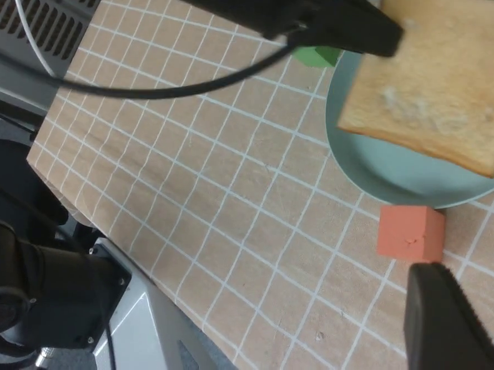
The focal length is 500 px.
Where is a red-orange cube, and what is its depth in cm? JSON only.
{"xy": [411, 229], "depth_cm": 35.1}
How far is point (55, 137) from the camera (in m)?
0.797
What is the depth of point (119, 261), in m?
0.584
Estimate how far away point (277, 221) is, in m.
0.469
